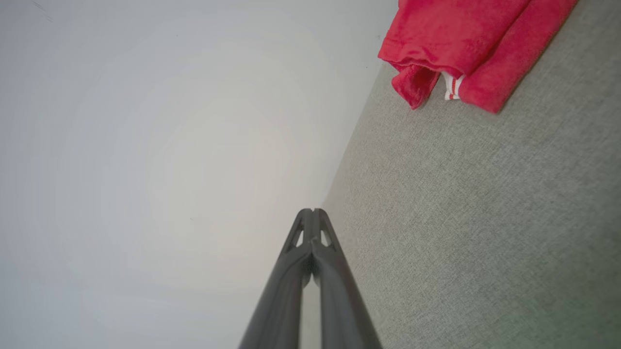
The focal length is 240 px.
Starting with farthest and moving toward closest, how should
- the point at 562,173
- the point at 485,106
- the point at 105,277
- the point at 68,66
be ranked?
the point at 105,277
the point at 68,66
the point at 485,106
the point at 562,173

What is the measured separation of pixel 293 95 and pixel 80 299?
0.976 metres

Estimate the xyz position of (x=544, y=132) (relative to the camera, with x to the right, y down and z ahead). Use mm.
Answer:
(119, -22, 116)

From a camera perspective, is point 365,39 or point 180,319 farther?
point 180,319

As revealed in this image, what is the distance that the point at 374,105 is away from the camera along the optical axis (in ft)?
1.035

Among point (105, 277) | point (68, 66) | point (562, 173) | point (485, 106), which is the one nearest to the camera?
point (562, 173)

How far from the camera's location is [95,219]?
635 millimetres

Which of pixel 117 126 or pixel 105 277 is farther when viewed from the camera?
pixel 105 277

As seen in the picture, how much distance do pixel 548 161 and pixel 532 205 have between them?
0.023 m

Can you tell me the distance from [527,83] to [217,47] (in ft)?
1.728

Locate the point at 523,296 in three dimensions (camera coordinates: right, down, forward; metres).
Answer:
(0.105, 0.059, 0.112)

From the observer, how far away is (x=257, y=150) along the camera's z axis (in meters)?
0.584

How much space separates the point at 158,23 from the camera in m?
0.453

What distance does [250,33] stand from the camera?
1.646 feet

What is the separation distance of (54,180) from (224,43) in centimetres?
52.6

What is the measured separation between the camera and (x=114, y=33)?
1.454ft

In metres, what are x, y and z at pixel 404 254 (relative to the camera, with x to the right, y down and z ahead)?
(0.080, 0.066, 0.198)

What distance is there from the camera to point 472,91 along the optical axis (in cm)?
14.2

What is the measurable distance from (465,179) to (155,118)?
0.591 metres

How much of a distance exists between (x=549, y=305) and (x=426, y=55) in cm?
15.9

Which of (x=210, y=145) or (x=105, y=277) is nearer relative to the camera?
(x=210, y=145)

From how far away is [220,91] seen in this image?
0.520 meters

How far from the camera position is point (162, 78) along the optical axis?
1.619ft
